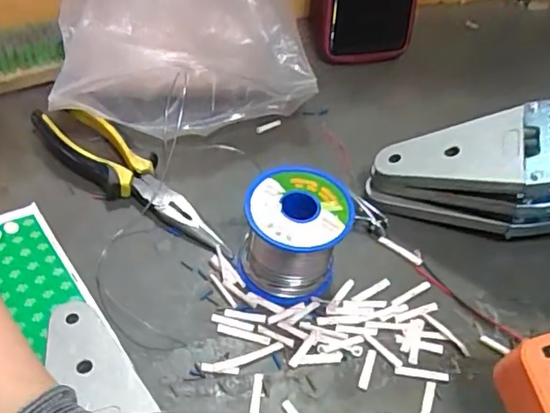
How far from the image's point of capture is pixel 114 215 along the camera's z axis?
40.2 cm

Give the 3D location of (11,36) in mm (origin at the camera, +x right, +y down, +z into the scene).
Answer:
(-228, -144, 473)

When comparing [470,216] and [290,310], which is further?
[470,216]

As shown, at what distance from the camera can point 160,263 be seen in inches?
14.90

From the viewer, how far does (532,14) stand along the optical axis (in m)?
0.630

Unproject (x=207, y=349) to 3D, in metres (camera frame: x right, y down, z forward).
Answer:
(-0.044, 0.091, 0.337)

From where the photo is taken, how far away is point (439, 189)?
0.403 metres

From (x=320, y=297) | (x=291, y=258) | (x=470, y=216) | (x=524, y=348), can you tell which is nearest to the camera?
(x=524, y=348)

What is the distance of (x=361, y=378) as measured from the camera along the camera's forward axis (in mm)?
336

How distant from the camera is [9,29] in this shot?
48.1 cm

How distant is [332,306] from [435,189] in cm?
11.1

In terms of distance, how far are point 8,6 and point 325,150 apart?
30.3 cm

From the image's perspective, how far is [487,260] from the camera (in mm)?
423

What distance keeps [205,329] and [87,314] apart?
76 millimetres

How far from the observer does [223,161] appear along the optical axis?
44.2 cm

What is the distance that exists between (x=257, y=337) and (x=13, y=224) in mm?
195

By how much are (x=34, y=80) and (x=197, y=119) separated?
15.8 cm

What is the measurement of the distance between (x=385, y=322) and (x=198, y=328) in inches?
4.84

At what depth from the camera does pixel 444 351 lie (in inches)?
14.09

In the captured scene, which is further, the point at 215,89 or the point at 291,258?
the point at 215,89

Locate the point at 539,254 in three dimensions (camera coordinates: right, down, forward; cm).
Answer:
(18.7, 3.9, 42.8)

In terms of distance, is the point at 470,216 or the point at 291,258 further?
the point at 470,216

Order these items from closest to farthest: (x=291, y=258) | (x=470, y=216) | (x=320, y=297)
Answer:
(x=291, y=258)
(x=320, y=297)
(x=470, y=216)
